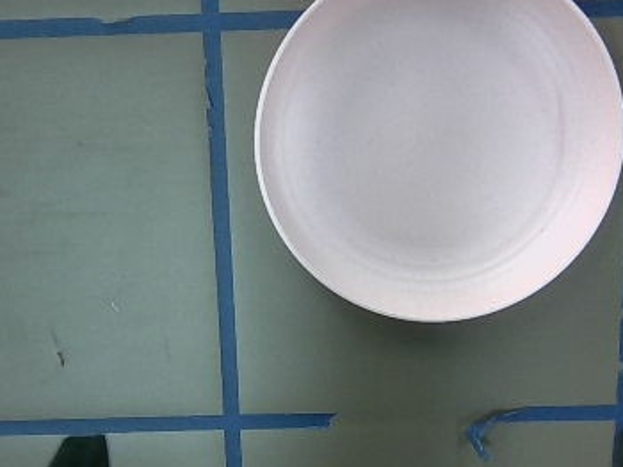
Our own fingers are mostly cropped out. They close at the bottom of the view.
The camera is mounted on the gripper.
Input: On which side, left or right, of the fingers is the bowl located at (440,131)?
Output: To line up with the bowl located at (440,131), the gripper must shift right.
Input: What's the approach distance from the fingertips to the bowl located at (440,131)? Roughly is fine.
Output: Projected onto the approach axis, the distance from the fingertips to the bowl located at (440,131) comes to 0.32 m.
